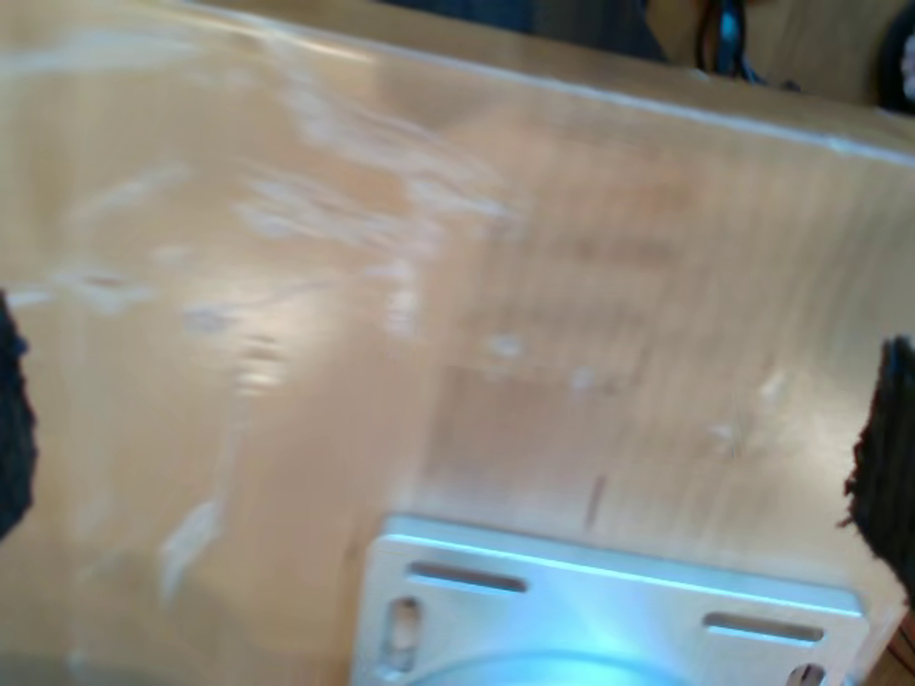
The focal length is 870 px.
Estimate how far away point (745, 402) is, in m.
0.203
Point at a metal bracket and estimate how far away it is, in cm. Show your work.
Pixel: (601, 602)
Edges: (362, 600), (861, 600)
Apparent size = 861 - 362 = 499 px
Real size ≈ 12.9 cm
Depth = focal length · real size / apparent size = 870 · 12.9 / 499 = 22.5 cm
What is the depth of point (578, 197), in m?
0.185
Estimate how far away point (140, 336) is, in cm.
20.4
